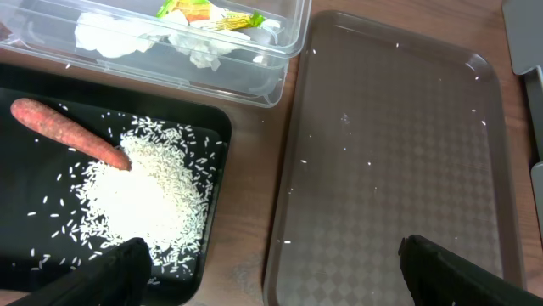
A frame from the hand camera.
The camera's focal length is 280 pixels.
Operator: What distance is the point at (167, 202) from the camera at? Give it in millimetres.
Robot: Depth: 283 mm.
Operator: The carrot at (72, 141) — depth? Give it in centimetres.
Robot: I'd say 26.7 cm.
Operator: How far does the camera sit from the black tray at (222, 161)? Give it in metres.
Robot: Approximately 0.307 m.
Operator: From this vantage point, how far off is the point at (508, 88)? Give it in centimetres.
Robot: About 42.4 cm from the camera.
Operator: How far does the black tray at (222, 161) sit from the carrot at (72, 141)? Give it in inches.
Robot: It comes to 5.8 in.
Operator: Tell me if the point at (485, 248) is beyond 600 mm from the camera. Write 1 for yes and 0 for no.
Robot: 0
